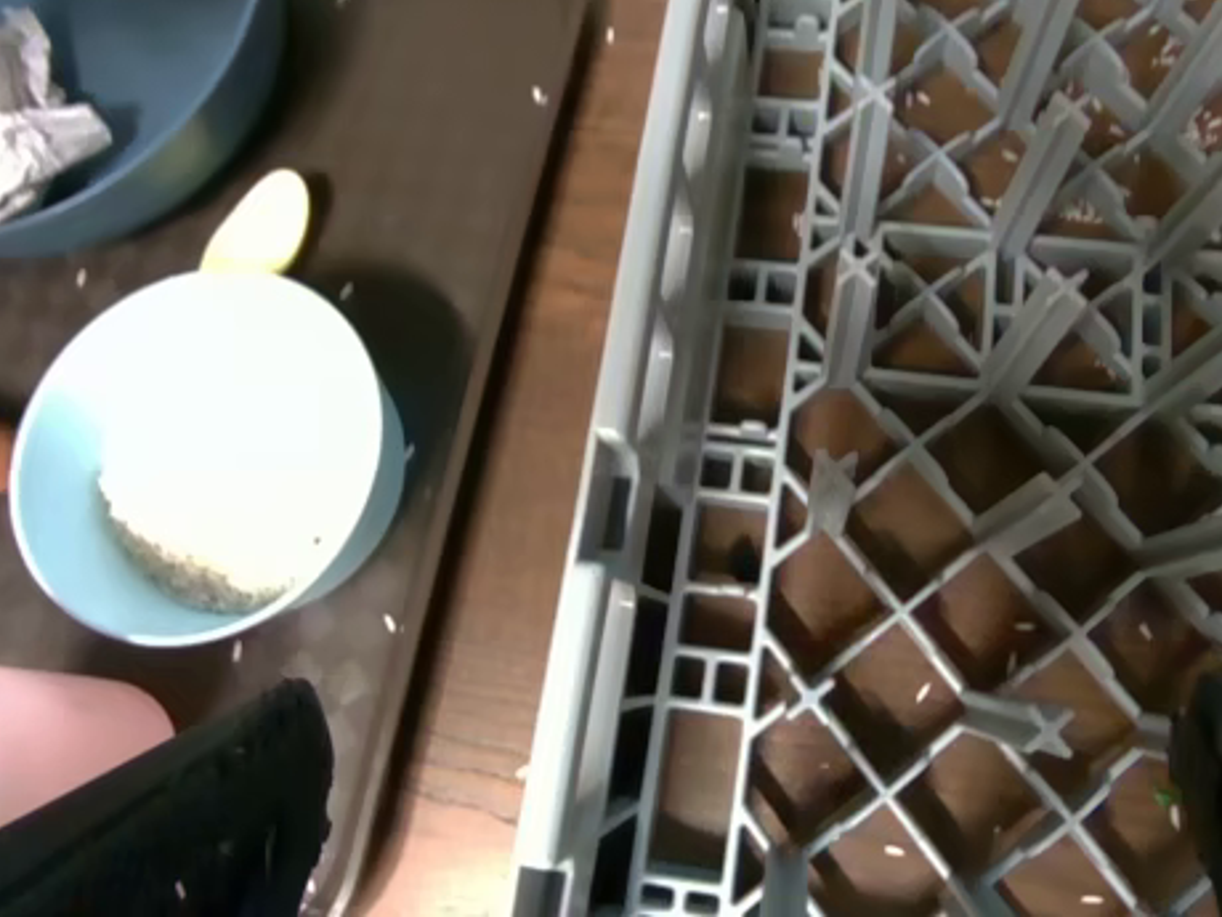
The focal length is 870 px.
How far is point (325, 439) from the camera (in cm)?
30.3
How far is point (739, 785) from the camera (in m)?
0.262
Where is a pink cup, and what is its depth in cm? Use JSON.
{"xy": [9, 732], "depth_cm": 22.1}
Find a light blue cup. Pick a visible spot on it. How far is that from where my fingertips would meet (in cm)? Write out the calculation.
Where the fingertips would meet: pixel (733, 751), depth ≈ 9.5 cm
Light blue cup: pixel (227, 354), depth ≈ 29.6 cm
Ahead = object depth - fingertip depth = 29.6 - 9.5 = 20.1 cm
Right of the fingertips ≈ -17.6 cm
Down from the fingertips ≈ -6.2 cm
Distance = sqrt(ahead^2 + right^2 + down^2) = sqrt(20.1^2 + (-17.6)^2 + (-6.2)^2) = 27.4 cm
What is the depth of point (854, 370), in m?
0.277
